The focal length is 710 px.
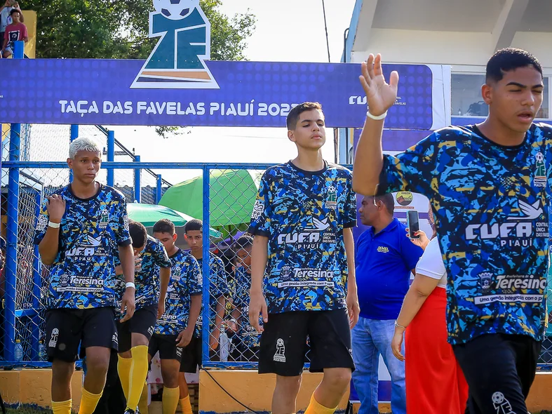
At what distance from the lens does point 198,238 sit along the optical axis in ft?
25.1

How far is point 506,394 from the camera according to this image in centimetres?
253

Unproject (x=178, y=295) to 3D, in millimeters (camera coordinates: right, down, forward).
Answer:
(-953, 861, 6936)

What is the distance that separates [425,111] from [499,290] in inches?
173

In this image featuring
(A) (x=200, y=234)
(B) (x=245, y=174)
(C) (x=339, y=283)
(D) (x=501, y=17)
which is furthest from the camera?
(D) (x=501, y=17)

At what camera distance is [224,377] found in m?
6.70

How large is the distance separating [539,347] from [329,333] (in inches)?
64.5

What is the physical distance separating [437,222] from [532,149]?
1.61 feet

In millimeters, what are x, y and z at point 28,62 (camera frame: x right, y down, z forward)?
(-2371, -1388, 6836)

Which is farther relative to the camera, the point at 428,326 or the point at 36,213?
the point at 36,213

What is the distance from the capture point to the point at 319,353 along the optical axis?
165 inches

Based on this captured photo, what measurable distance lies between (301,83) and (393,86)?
4.21m

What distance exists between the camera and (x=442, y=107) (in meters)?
6.92

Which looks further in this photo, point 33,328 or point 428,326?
point 33,328

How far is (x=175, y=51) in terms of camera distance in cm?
691

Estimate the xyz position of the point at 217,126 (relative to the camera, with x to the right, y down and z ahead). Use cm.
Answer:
(-56, -77, 683)

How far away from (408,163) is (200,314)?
440 centimetres

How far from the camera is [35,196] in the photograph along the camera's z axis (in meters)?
8.36

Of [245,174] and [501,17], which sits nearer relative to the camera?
[245,174]

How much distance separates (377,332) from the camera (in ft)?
18.8

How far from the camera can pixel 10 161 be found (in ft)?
22.9

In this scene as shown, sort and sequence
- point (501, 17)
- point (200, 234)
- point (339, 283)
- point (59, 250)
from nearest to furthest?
point (339, 283) < point (59, 250) < point (200, 234) < point (501, 17)

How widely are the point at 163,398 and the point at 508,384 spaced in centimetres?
468
